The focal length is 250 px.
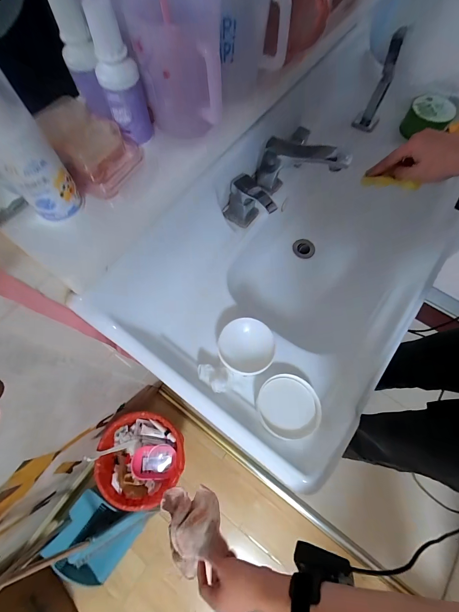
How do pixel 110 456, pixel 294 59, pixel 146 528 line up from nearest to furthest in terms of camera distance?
1. pixel 294 59
2. pixel 110 456
3. pixel 146 528

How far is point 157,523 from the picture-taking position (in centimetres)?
94.4

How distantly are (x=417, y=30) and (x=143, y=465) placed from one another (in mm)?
1373

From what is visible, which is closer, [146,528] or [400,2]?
[400,2]

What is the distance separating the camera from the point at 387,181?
17.23 inches

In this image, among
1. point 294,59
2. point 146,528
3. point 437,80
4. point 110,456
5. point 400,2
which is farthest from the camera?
point 146,528

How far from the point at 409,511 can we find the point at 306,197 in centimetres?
108.9

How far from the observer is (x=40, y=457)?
604 millimetres

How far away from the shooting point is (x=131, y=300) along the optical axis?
1.572ft

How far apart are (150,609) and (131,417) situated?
0.715m

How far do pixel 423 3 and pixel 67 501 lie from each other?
1792mm

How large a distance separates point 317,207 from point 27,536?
1431 mm

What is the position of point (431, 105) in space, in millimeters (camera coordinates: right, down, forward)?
(495, -487, 691)

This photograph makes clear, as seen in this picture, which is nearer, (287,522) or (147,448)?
(147,448)

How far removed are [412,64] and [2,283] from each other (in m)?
0.946

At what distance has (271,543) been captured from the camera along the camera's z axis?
0.922m

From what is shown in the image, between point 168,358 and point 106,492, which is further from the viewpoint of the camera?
point 106,492

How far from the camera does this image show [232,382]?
0.443m

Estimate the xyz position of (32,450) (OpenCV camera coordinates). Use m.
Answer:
(-0.475, 0.351, 0.567)

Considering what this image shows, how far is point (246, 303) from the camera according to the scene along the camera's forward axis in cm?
68.1

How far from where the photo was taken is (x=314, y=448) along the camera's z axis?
1.266 feet

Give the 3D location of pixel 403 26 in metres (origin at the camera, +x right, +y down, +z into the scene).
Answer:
(0.356, -0.570, 0.588)

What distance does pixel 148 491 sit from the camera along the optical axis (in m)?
0.793
